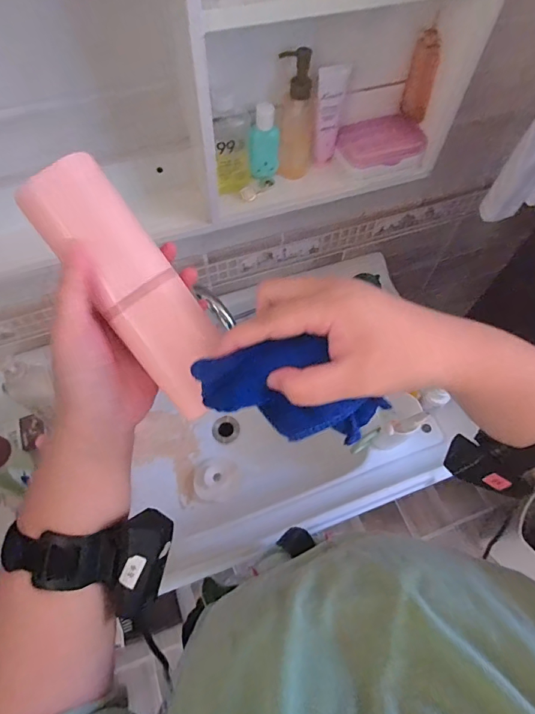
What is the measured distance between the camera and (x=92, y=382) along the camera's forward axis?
29.3cm

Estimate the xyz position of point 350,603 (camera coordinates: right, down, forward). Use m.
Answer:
(0.058, 0.171, 0.291)

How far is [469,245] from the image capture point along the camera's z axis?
1.03 m

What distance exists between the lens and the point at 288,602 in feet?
0.99

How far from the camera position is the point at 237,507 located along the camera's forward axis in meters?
0.84

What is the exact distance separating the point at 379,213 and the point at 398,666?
76.2cm

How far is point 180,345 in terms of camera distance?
319mm

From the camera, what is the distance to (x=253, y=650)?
273 mm

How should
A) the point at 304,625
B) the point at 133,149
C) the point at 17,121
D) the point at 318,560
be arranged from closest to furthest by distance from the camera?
the point at 304,625, the point at 318,560, the point at 17,121, the point at 133,149

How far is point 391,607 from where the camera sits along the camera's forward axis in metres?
0.28

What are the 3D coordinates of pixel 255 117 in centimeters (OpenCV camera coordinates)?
(-1.5, -30.9, 54.0)

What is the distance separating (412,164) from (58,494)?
0.62m

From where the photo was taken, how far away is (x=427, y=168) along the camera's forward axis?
2.100 feet

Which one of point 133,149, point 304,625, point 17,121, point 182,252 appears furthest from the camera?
point 182,252

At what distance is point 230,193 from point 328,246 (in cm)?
33.3

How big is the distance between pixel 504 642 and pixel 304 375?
0.628 feet

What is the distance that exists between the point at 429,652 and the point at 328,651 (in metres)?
0.06

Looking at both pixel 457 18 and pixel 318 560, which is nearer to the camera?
pixel 318 560

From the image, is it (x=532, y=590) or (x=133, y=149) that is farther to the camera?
(x=133, y=149)

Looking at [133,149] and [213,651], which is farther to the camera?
[133,149]

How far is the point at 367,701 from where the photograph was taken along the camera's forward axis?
0.23 metres

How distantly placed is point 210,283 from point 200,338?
21.43 inches

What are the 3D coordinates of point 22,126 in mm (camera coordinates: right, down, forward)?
(-286, -269, 489)
